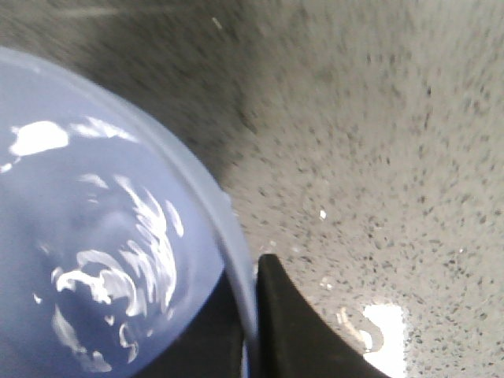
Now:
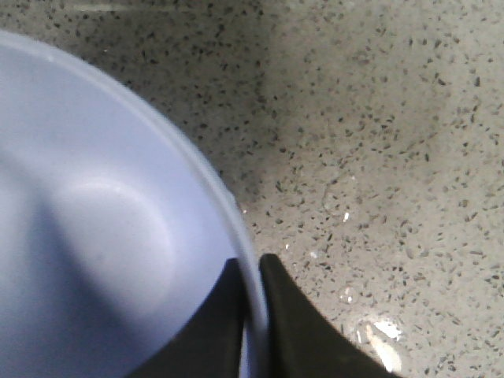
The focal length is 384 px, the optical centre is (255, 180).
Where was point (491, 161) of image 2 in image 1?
[443, 162]
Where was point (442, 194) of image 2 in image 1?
[403, 192]
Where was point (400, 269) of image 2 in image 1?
[370, 259]
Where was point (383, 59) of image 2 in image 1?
[346, 75]
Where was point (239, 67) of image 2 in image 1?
[219, 88]
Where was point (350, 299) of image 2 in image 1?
[328, 286]
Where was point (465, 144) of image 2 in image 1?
[421, 147]
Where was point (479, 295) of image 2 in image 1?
[439, 278]
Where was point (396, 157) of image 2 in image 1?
[361, 162]
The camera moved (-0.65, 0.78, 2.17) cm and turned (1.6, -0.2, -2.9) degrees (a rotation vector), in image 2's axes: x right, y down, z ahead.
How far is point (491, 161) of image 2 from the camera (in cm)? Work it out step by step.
Same point in image 1: (443, 162)
Lens distortion: small
Corrected for the turn = (443, 162) rotated by (-1.6, 0.2, 2.9) degrees = (445, 182)
Shift in x = 445 - 491 = -46 px
Pixels from centre = 445 - 255 = 190 px
Depth = (focal length * move right - pixels from centre * move ahead) / shift = (384 * (-0.65) - 190 * 2.17) / (-46) = (-249.6 - 412.3) / (-46) = -661.9 / (-46) = 14.4 cm
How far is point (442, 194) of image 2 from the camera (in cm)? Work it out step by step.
Same point in image 1: (403, 192)
Lens distortion: small
Corrected for the turn = (403, 192) rotated by (-1.6, 0.2, 2.9) degrees = (404, 210)
Shift in x = 404 - 442 = -38 px
Pixels from centre = 404 - 255 = 149 px
Depth = (focal length * move right - pixels from centre * move ahead) / shift = (384 * (-0.65) - 149 * 2.17) / (-38) = (-249.6 - 323.33) / (-38) = -572.93 / (-38) = 15.1 cm
